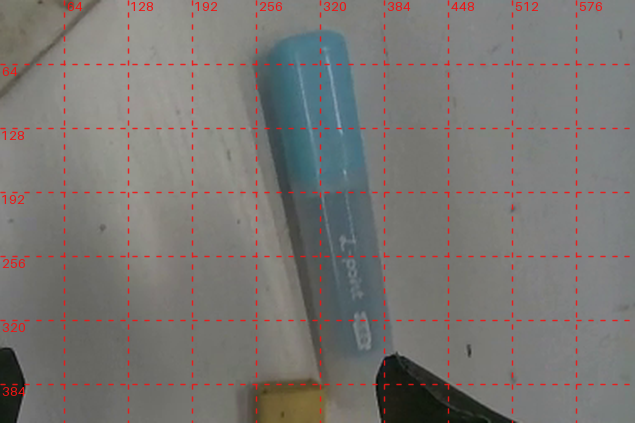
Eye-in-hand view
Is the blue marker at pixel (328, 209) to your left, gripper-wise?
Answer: No
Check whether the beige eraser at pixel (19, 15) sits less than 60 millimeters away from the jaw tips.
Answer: No
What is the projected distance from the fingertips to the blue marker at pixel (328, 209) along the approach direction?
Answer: 62 millimeters forward.
